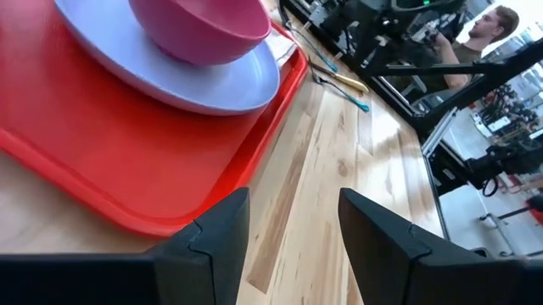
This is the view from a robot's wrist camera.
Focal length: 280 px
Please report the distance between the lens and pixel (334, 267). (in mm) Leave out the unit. 282
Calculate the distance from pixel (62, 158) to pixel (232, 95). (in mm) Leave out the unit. 181
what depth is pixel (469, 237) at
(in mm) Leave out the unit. 2963
